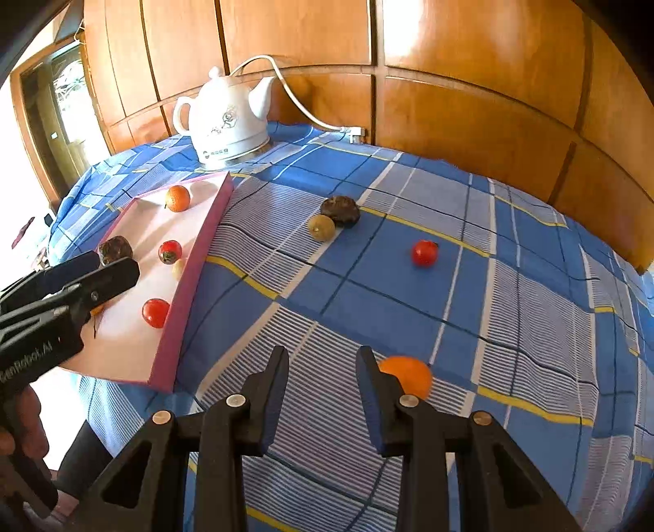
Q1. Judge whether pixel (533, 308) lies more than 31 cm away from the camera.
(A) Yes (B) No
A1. B

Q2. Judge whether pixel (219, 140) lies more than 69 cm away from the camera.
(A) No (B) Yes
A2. A

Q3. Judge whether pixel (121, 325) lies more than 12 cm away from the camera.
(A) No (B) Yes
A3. B

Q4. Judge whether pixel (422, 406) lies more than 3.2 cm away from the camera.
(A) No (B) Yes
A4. B

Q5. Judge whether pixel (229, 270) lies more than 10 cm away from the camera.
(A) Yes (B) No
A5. A

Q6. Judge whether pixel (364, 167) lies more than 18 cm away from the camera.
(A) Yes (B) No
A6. A

